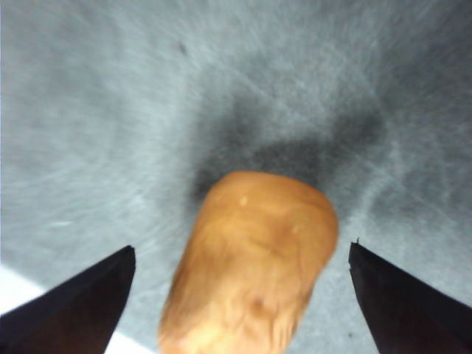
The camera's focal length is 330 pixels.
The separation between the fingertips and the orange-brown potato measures 30 millimeters.
